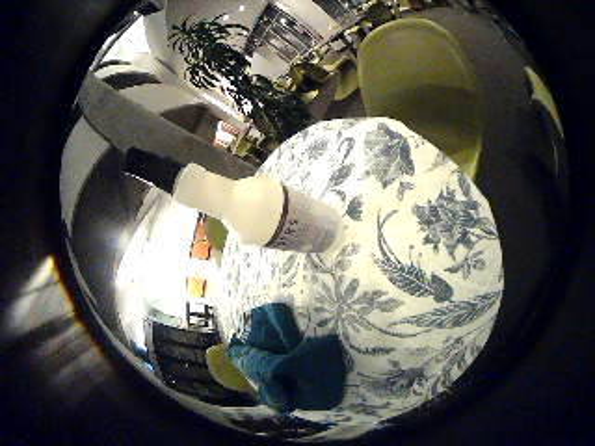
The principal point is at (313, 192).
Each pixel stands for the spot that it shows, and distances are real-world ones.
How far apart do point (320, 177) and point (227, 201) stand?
0.20m

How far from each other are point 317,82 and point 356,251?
10.484 ft

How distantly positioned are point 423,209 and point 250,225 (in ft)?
0.62

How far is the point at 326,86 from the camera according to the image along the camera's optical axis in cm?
232.0

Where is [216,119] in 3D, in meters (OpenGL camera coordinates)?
(-3.338, 2.287, -3.783)

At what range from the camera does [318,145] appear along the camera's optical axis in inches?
13.40

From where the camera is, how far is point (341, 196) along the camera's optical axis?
0.23m

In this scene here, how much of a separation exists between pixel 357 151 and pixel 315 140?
0.504ft

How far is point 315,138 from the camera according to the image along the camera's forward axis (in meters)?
0.36

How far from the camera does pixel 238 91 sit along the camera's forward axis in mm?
1314

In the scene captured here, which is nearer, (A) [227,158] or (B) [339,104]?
(A) [227,158]

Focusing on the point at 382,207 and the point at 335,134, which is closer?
the point at 382,207

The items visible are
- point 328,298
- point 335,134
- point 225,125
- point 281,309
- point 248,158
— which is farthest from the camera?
point 225,125

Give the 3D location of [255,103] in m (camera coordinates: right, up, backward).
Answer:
(-0.710, 1.002, -1.419)

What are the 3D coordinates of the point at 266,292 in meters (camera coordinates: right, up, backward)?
(-0.114, -0.246, -0.268)

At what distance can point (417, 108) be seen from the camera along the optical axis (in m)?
0.37

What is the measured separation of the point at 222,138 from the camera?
4322 millimetres

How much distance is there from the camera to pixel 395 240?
0.15m

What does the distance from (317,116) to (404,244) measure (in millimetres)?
2212

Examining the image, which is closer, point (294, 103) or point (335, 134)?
point (335, 134)

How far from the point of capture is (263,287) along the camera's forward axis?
28.5 centimetres

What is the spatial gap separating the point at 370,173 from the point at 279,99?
150.4cm

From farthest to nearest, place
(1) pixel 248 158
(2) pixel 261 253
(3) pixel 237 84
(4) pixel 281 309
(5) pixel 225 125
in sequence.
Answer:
(5) pixel 225 125 → (1) pixel 248 158 → (3) pixel 237 84 → (2) pixel 261 253 → (4) pixel 281 309
